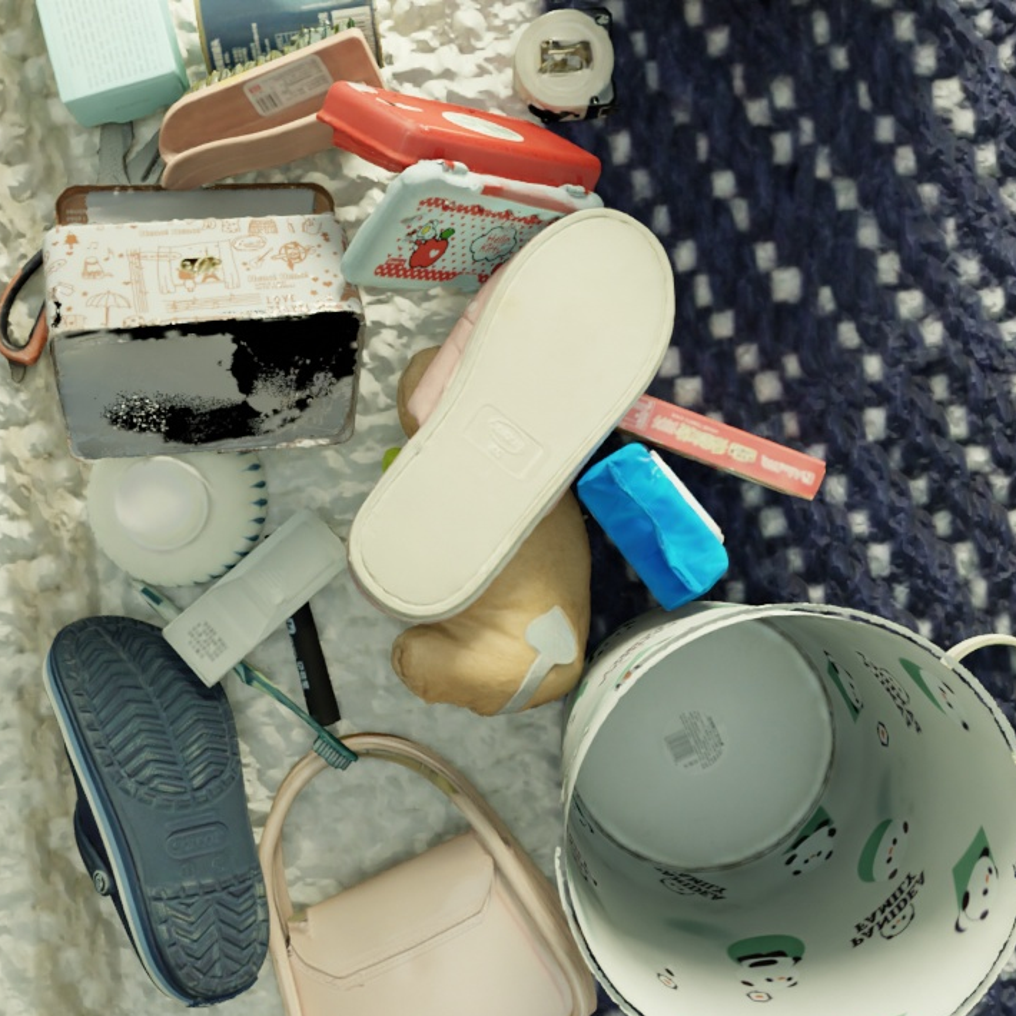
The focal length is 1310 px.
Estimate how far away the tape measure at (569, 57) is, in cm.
83.6
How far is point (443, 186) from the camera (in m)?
0.726
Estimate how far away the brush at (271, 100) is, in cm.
78.6
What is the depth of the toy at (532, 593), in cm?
80.5
